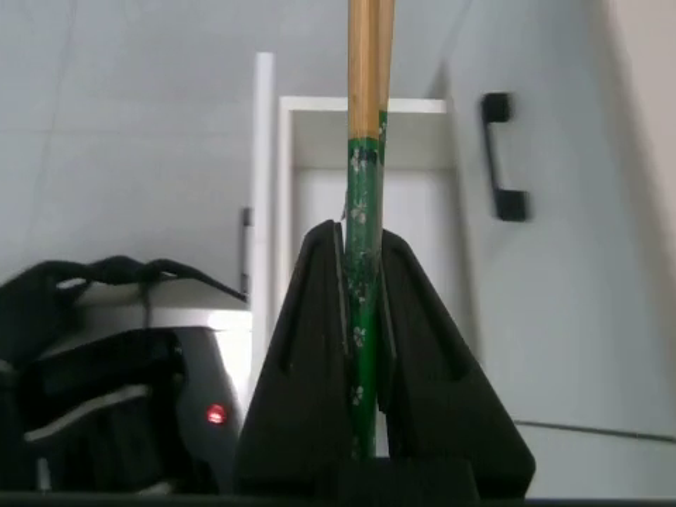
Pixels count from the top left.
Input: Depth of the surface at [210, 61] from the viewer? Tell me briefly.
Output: The surface at [210, 61] is at a depth of 1081 mm.
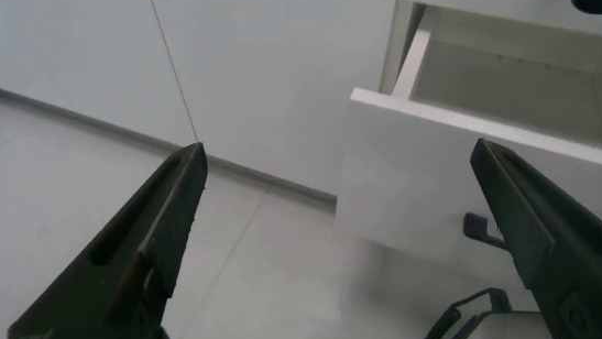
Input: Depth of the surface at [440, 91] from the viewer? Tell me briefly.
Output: The surface at [440, 91] is at a depth of 561 mm.
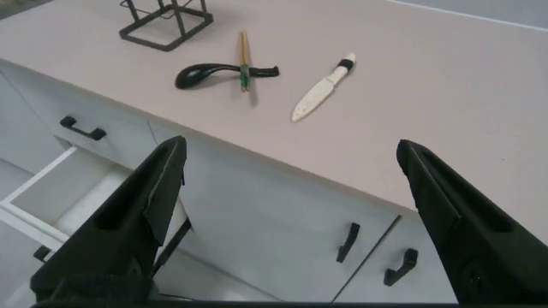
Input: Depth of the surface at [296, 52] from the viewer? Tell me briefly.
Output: The surface at [296, 52] is at a depth of 542 mm.
